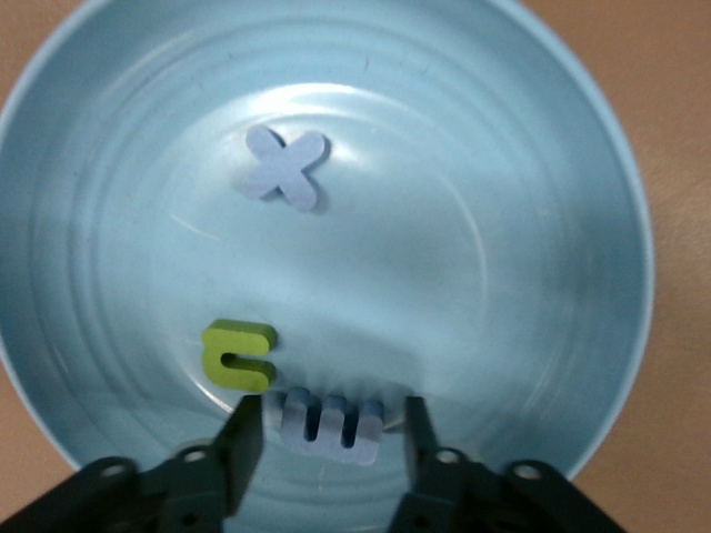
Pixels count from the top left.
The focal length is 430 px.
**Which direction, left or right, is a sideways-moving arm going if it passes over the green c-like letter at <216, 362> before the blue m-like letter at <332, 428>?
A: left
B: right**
B

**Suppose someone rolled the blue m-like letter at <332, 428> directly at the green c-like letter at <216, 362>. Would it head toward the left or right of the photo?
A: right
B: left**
B

